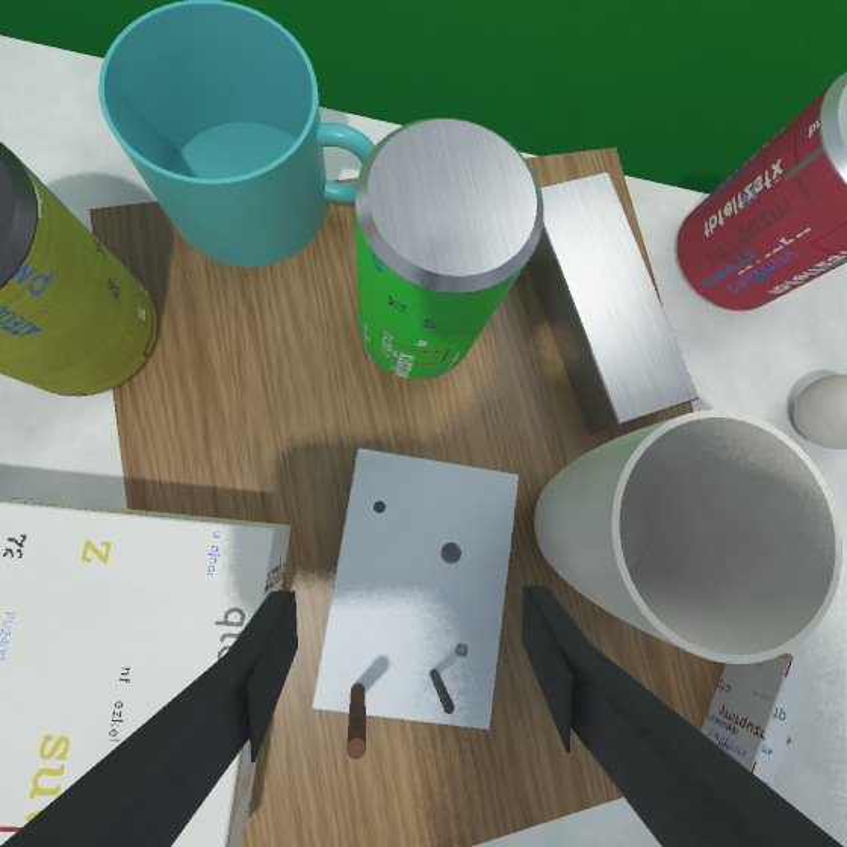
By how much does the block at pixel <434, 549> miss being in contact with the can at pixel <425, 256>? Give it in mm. 45 mm
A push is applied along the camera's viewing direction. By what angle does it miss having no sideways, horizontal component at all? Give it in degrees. 12°
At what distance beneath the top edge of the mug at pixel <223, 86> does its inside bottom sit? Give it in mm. 70 mm
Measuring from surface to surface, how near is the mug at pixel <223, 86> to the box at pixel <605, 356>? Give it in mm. 79 mm
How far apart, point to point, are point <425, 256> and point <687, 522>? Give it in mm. 192 mm
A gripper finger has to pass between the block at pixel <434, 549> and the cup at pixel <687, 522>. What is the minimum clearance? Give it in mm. 14 mm
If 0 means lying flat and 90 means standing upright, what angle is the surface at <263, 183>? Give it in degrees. 90°
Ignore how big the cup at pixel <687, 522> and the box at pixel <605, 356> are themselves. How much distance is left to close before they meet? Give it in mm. 11 mm
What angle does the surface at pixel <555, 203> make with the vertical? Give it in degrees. 90°
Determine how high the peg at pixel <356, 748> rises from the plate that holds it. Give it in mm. 58 mm
